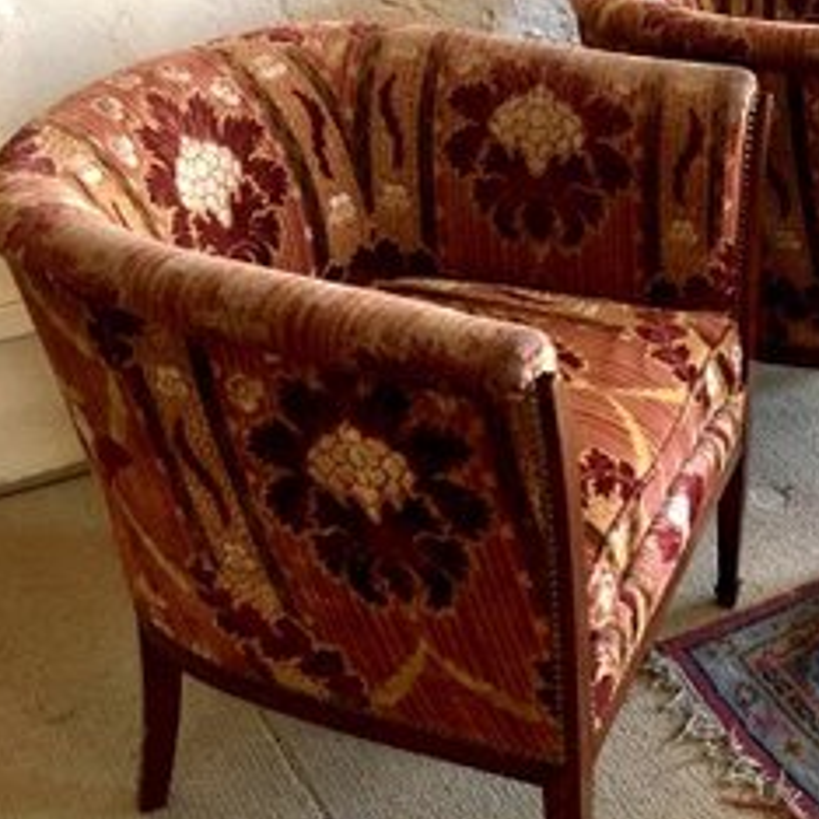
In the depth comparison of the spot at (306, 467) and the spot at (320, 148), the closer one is the spot at (306, 467).
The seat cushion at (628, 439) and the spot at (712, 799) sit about 0.35 m from each other.
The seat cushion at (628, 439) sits 1.84 m from the camera.
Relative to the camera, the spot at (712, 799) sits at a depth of 1.97 m.
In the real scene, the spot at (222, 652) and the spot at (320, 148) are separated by 0.48 m, point to point.
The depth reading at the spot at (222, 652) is 1.79 m.
